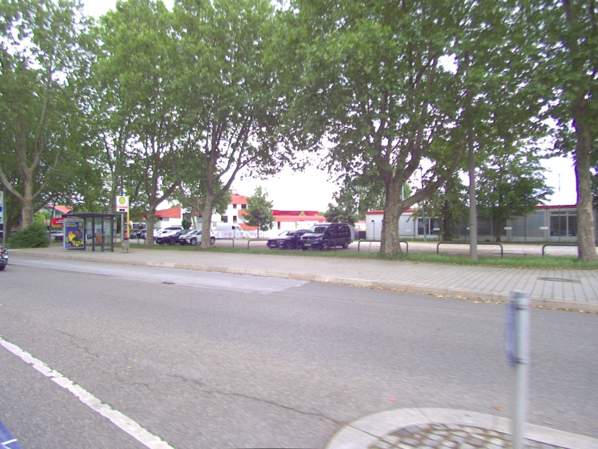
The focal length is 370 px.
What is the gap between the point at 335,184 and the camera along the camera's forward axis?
64.1ft

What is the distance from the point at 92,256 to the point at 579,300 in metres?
19.9

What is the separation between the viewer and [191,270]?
547 inches

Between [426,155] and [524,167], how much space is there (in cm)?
1850

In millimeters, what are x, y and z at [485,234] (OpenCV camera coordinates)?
(18859, 1009, 39145)

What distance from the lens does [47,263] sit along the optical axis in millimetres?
17232

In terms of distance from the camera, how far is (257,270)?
13.3 m

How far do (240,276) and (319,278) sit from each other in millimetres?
2760

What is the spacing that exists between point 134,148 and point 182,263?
21.2 meters

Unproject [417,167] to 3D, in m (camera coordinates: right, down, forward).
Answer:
(6.21, -2.92, 20.04)

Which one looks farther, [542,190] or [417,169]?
[542,190]

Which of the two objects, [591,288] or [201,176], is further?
[201,176]

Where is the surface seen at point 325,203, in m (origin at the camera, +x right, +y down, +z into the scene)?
(3.11, -2.45, 44.58)

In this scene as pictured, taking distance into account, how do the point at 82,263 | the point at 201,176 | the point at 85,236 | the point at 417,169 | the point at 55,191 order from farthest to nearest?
1. the point at 55,191
2. the point at 201,176
3. the point at 85,236
4. the point at 417,169
5. the point at 82,263

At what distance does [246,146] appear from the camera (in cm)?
2387

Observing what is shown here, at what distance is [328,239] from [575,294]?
16396 mm

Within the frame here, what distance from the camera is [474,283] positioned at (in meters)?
10.1

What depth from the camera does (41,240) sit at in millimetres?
29403

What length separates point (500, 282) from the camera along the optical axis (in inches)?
400

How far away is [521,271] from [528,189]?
25.3 m

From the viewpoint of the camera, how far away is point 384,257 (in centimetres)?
1863

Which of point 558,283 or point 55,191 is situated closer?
point 558,283

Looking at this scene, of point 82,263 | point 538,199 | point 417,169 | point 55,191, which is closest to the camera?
point 82,263
